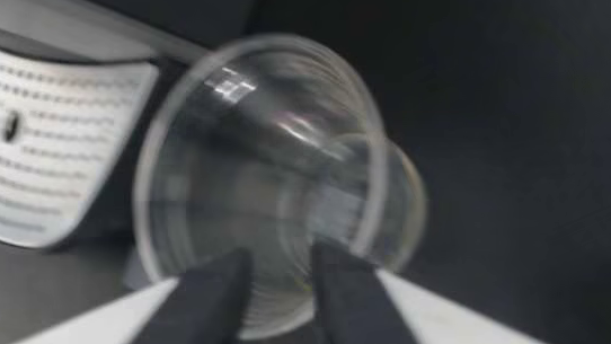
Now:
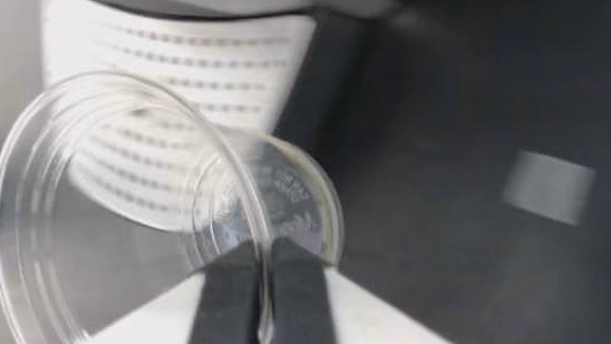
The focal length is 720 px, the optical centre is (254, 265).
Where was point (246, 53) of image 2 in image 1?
[103, 93]
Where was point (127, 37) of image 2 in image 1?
[9, 75]
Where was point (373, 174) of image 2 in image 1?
hidden
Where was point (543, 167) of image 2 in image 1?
[328, 197]
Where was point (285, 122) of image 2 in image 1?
[132, 153]
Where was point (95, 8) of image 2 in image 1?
out of view
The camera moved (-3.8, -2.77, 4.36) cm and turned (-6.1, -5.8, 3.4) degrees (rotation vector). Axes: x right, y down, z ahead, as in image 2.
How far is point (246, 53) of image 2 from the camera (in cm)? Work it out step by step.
Match in image 1: (103, 93)
Lens distortion: small
Without the rotation = (103, 93) rotated by (6.1, 5.8, -3.4) degrees = (162, 21)
Parallax in x = 162 - 246 = -84 px
Pixels from centre = 162 - 254 = -92 px
Depth = (focal length * move right - pixels from centre * move ahead) / parallax = (720 * (-3.8) - (-92) * 4.36) / (-84) = (-2736 - (-401.12)) / (-84) = -2334.88 / (-84) = 27.8 cm
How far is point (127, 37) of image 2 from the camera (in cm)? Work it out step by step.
Match in image 1: (9, 75)
Lens distortion: small
Without the rotation = (9, 75) rotated by (6.1, 5.8, -3.4) degrees = (68, 10)
Parallax in x = 68 - 127 = -59 px
Pixels from centre = 68 - 254 = -186 px
Depth = (focal length * move right - pixels from centre * move ahead) / parallax = (720 * (-3.8) - (-186) * 4.36) / (-59) = (-2736 - (-810.96)) / (-59) = -1925.04 / (-59) = 32.6 cm
